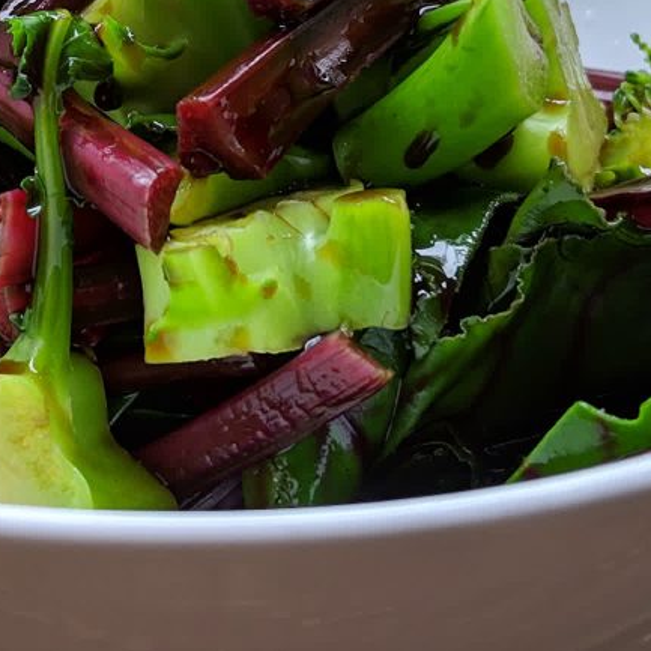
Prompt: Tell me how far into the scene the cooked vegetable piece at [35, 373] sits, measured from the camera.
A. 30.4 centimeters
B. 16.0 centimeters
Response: A

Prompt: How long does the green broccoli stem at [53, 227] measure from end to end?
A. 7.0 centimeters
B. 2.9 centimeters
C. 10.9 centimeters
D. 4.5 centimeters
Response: D

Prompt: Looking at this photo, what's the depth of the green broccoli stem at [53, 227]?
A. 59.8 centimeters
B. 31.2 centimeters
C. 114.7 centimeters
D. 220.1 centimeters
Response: B

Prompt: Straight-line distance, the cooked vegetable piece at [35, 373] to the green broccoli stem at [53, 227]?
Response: 1.8 centimeters

